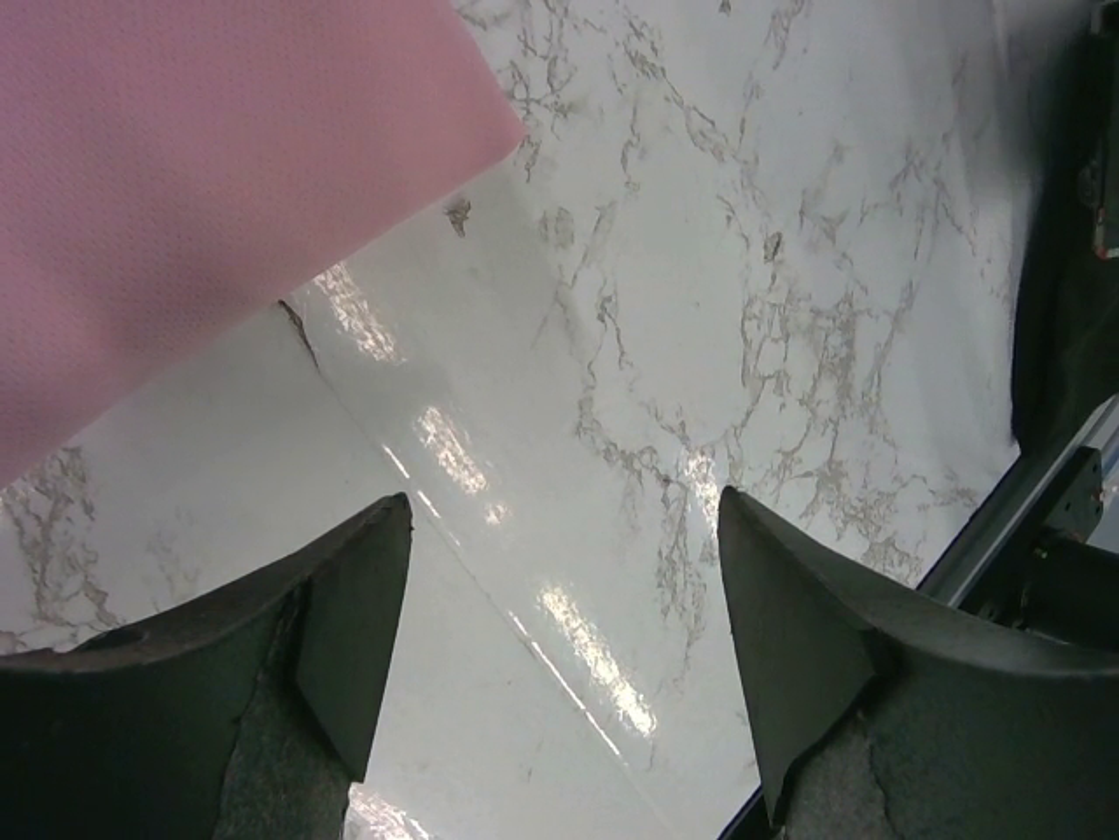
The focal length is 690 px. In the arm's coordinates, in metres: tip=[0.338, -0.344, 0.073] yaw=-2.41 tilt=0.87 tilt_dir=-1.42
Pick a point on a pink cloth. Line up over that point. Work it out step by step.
Pink cloth: pixel (203, 149)
Where the gripper would land: (450, 454)
Offset right in the image ≈ -0.061 m
Offset up in the image ≈ 0.073 m
Image right, in the arm's axes = (cos(yaw), sin(yaw)) = (cos(-2.41), sin(-2.41)) = (-0.744, -0.668)
Image up, in the arm's axes = (-sin(yaw), cos(yaw)) = (0.668, -0.744)
Move = offset right · image right + offset up · image up = -0.061 · (-0.744, -0.668) + 0.073 · (0.668, -0.744) = (0.094, -0.014) m
Target = tip + move = (0.338, -0.344) + (0.094, -0.014) = (0.432, -0.358) m
Distance to move = √(0.094² + (-0.014)²) = 0.095 m
Already lined up (within 0.02 m)? 0.095 ≥ 0.02, so no
